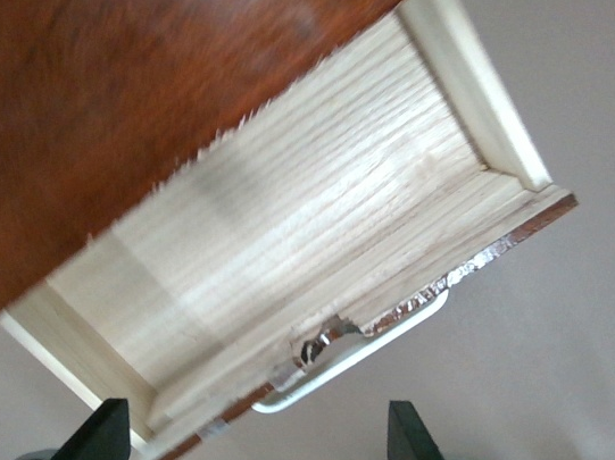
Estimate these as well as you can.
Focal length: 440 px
How far is the drawer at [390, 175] laterally from where the fingertips are? In inches, please. Leave out the unit. Positive means right. 3.2
Determine whether the handle is within 3 inches of the end-effector fingertips. no
How much farther forward along the gripper's axis is the drawer than the fingertips? In inches, please. Leave out the unit. 5.8
